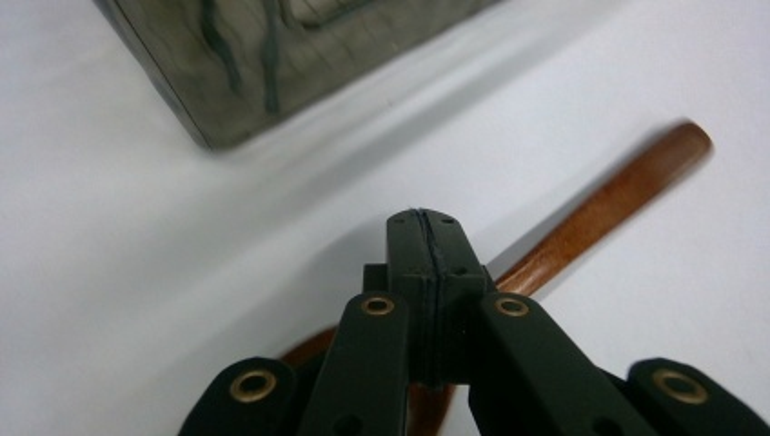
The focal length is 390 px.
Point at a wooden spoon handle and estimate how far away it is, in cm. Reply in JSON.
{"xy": [669, 158], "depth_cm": 13.0}
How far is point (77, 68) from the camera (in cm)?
13.5
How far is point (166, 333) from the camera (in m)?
0.108
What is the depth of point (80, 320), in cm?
10.8
